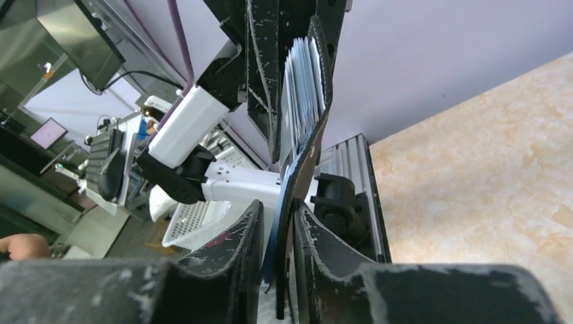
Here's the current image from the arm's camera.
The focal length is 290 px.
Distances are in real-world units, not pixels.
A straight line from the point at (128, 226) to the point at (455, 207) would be 438.5 cm long.
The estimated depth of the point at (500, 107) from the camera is 56.6 cm.
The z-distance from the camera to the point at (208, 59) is 67.7 cm.
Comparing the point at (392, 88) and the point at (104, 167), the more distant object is the point at (392, 88).
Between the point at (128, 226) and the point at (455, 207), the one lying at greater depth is the point at (128, 226).
